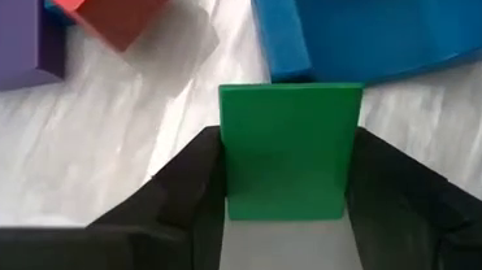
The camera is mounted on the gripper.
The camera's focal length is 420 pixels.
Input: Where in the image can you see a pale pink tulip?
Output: Not in this picture.
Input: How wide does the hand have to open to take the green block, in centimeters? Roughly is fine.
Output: 3 centimetres.
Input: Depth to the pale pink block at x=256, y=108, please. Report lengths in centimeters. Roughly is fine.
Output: No pale pink block visible.
